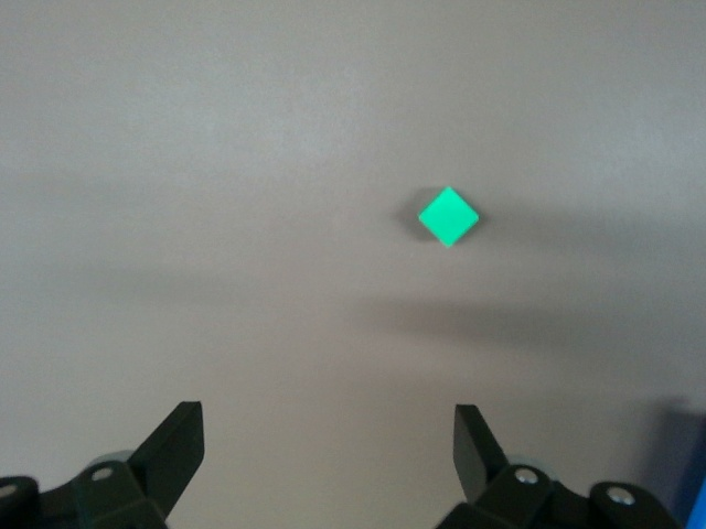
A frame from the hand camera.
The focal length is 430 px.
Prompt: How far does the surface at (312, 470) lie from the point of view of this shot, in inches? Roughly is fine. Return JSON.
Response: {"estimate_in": 17}

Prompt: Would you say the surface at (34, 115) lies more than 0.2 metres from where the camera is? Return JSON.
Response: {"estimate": true}

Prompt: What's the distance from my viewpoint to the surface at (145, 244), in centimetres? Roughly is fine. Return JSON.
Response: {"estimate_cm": 40}

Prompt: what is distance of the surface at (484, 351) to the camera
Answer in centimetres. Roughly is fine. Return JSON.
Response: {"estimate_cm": 38}

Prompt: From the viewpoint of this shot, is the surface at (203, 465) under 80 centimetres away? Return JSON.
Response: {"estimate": true}

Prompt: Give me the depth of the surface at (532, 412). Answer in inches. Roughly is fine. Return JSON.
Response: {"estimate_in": 15}

